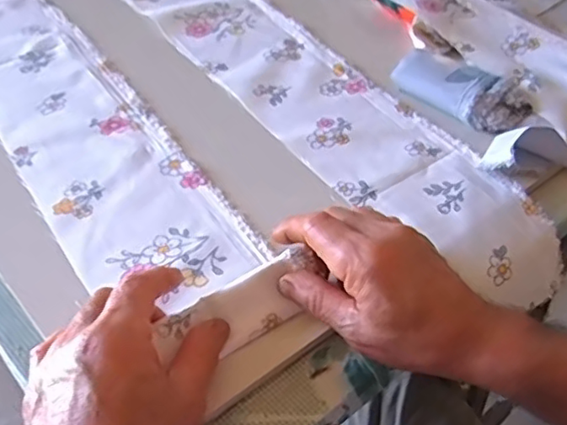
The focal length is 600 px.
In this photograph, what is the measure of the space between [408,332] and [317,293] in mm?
68

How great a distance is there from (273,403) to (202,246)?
13.0 centimetres

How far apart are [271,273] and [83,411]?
137 mm

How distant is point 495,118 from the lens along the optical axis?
1.594 feet

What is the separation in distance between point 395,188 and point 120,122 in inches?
9.39

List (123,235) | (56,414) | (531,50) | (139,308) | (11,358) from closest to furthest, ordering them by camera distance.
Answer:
(56,414) → (139,308) → (11,358) → (123,235) → (531,50)

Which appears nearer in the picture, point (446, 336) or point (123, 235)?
point (446, 336)

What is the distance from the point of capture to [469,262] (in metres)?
0.408

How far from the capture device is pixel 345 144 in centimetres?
50.0

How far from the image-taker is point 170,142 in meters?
0.518

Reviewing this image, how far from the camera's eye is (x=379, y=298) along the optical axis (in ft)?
1.045

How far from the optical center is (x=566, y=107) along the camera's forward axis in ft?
1.626

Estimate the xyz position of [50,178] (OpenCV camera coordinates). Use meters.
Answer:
(-0.171, -0.022, 0.500)

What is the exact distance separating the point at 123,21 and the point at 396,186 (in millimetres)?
356

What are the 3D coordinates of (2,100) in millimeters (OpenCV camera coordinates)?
(-232, -90, 580)

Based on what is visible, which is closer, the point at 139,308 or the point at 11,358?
the point at 139,308

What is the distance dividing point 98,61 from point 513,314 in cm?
45.1

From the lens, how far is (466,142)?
19.16 inches

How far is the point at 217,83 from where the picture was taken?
57.2 centimetres

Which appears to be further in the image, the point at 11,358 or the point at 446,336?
the point at 11,358

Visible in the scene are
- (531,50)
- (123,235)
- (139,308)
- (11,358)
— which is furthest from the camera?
(531,50)

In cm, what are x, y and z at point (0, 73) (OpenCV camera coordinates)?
(-24.3, -11.7, 61.0)

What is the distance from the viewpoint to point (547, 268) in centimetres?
42.4
